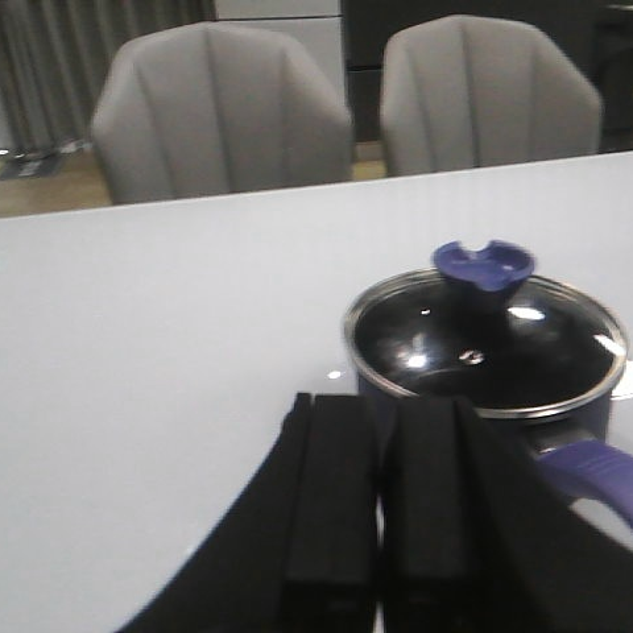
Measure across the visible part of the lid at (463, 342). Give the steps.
True span ≈ 16.6 cm
Edges: (346, 335), (625, 354)
Span in the image = √((625 − 346)² + (354 − 335)²) = 280 px
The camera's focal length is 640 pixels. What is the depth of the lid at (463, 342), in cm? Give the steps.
Depth = focal length × true span ÷ span in the image = 640 × 16.6 ÷ 280 = 37.9 cm
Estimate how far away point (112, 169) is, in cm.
114.9
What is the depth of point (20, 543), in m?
0.369
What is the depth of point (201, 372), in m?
0.515
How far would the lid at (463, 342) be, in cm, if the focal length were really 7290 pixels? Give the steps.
Depth = focal length × true span ÷ span in the image = 7290 × 16.6 ÷ 280 = 432.2 cm
